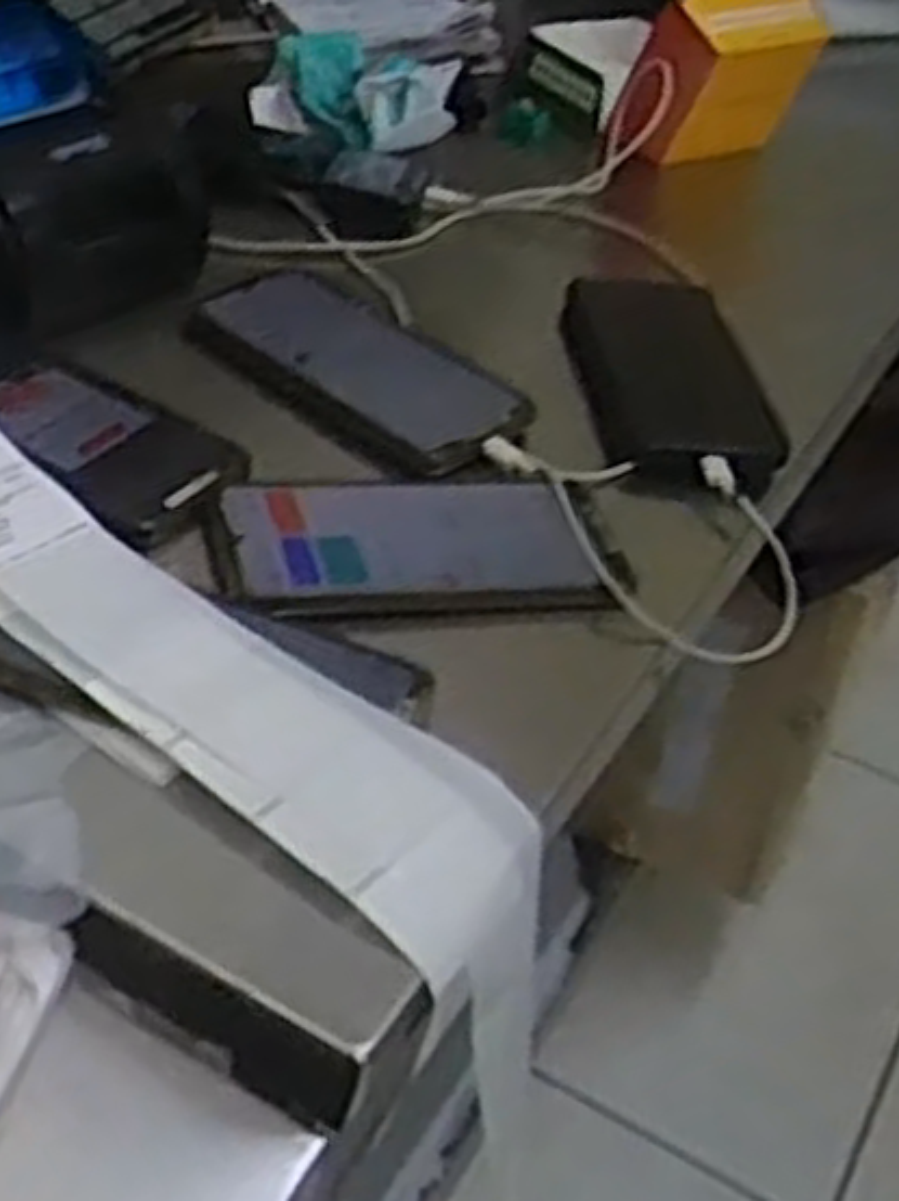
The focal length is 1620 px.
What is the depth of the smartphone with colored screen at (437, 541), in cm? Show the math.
Endpoints: (235, 554), (585, 556)
Physical size ≈ 14.5 cm
Size in the image = √((585 - 235)² + (556 - 554)²) = 350 px
Depth = focal length · physical size / size in the image = 1620 · 14.5 / 350 = 67.1 cm
